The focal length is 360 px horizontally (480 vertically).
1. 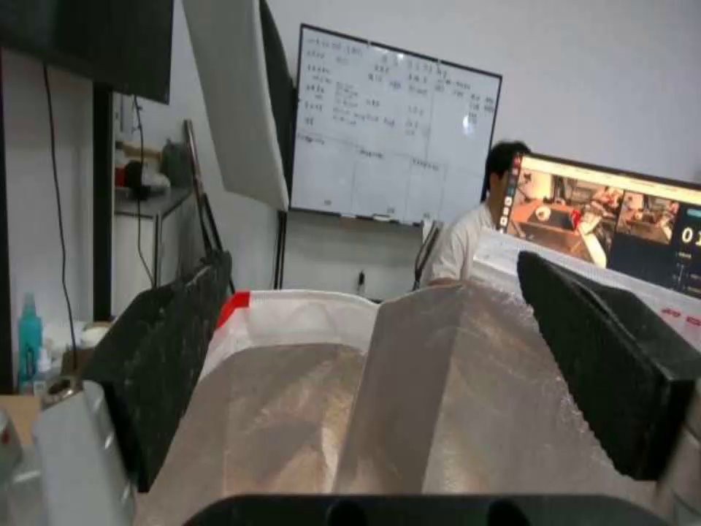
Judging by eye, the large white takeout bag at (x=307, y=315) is 0.24 meters from the camera.
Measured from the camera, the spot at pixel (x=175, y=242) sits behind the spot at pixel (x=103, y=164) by 0.98 meters.
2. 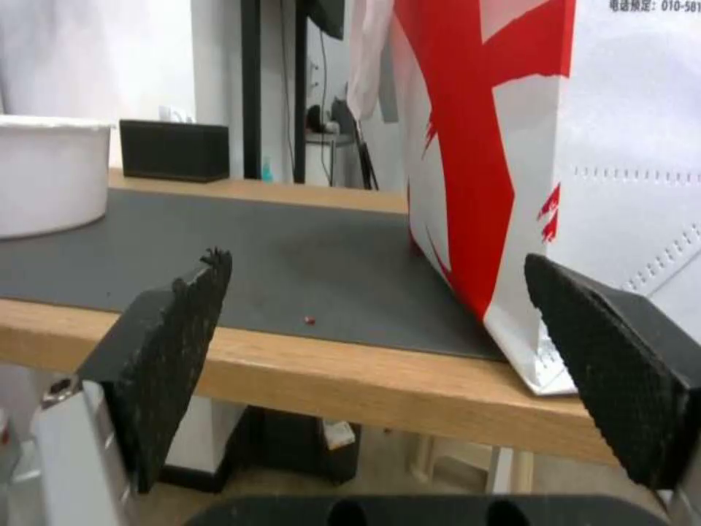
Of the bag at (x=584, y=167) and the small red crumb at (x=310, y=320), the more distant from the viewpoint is the small red crumb.
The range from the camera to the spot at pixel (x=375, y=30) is 0.26 meters.
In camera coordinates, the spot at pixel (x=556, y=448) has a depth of 0.22 meters.
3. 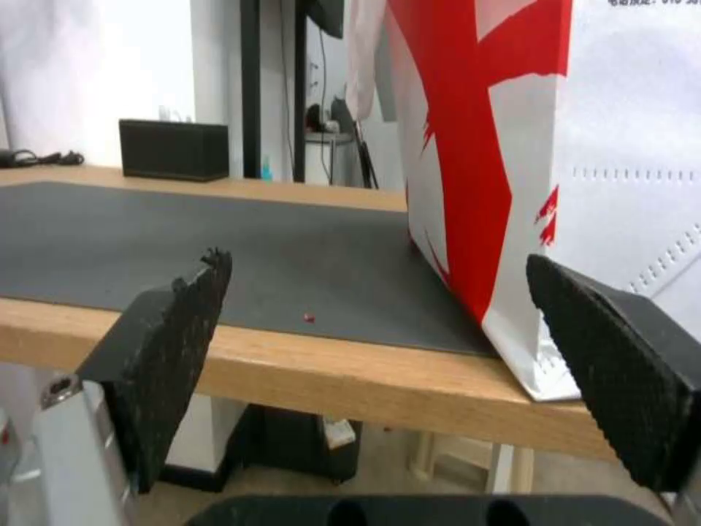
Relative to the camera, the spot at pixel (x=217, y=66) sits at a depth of 1.00 meters.
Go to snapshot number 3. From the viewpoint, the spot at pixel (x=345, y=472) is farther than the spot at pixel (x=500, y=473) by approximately 0.19 meters.
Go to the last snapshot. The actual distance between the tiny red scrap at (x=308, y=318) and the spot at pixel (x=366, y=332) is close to 0.05 meters.
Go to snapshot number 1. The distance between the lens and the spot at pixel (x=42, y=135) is 0.86 meters.
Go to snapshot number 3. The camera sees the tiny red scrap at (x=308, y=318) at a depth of 0.29 meters.
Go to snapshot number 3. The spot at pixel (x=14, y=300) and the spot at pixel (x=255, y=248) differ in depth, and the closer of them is the spot at pixel (x=14, y=300).
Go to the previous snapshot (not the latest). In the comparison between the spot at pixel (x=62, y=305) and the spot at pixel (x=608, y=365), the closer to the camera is the spot at pixel (x=608, y=365).
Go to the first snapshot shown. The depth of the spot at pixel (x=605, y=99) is 3.10 meters.
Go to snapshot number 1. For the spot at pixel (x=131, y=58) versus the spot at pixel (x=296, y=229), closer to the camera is the spot at pixel (x=131, y=58).
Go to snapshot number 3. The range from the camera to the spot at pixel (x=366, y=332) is 0.28 meters.
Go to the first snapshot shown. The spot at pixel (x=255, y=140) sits 1.55 meters from the camera.
